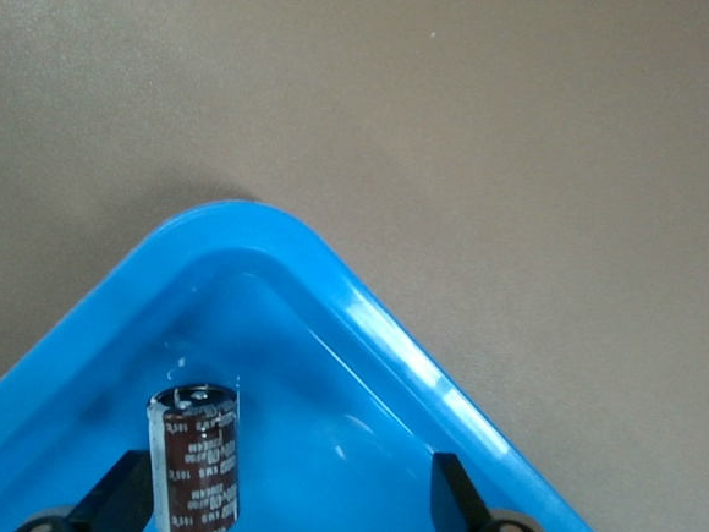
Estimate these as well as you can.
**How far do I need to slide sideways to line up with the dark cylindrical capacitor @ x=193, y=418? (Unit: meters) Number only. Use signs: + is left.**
0.030

